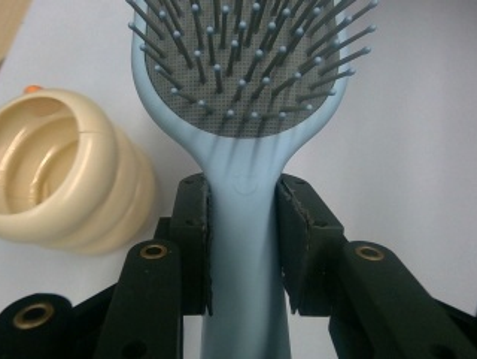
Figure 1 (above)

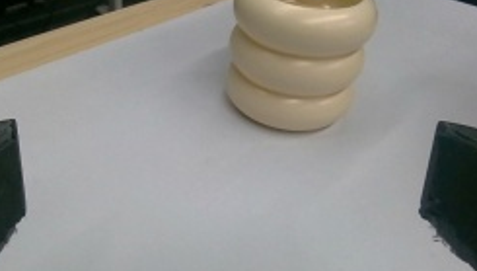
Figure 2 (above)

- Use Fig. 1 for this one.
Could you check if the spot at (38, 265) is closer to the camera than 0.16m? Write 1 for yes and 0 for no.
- 0
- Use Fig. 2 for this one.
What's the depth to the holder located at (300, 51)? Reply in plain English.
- It's 0.289m away.
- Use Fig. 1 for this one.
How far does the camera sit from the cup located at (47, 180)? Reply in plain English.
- The cup located at (47, 180) sits about 0.240m away.
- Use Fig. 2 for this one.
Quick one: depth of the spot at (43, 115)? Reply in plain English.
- It's about 0.314m away.
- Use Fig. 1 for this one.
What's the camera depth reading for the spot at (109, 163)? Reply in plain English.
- Estimated at 0.194m.
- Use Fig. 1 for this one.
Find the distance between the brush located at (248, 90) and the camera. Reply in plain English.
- 0.093m, roughly.
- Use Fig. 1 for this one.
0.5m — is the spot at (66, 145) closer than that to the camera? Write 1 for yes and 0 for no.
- 1
